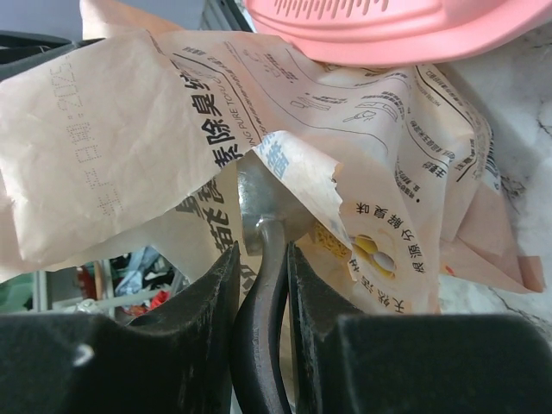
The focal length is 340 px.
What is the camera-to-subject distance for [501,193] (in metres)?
0.209

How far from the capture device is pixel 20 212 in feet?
0.349

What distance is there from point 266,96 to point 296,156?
0.063 meters

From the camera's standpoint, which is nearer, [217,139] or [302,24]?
[217,139]

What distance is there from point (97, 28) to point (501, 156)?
0.775 feet

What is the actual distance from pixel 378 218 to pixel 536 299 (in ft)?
0.454

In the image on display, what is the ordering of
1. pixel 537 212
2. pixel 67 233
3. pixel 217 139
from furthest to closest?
pixel 537 212
pixel 217 139
pixel 67 233

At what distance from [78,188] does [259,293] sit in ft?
0.234

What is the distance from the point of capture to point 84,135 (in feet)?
0.394

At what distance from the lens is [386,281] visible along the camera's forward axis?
0.149 meters

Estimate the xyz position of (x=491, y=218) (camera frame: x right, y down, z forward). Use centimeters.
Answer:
(13.0, 0.6, 20.5)

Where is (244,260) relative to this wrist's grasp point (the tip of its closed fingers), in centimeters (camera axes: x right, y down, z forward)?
(-0.9, 0.3, 0.4)

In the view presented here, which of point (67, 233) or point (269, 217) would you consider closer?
point (67, 233)

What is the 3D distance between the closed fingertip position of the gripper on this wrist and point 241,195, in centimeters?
2.8

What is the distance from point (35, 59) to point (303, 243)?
0.461 feet

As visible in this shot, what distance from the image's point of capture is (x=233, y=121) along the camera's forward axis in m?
0.142

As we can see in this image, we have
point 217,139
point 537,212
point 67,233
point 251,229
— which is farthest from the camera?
point 537,212

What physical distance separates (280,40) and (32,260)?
0.184 m

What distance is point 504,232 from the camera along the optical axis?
206 mm

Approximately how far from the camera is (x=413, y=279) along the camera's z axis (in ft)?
0.484

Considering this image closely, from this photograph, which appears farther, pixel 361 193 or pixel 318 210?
pixel 361 193

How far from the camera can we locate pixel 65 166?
0.115m

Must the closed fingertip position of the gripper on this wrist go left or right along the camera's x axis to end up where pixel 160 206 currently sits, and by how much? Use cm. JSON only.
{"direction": "left", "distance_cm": 3.6}

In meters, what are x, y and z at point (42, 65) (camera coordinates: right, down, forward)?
(-0.092, -0.056, 0.130)

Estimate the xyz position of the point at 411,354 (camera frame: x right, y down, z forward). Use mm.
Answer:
(12, 14, 31)

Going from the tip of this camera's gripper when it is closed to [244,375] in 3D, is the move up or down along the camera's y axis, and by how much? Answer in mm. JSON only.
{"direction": "down", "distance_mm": 27}

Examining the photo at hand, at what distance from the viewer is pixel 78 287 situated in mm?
2799
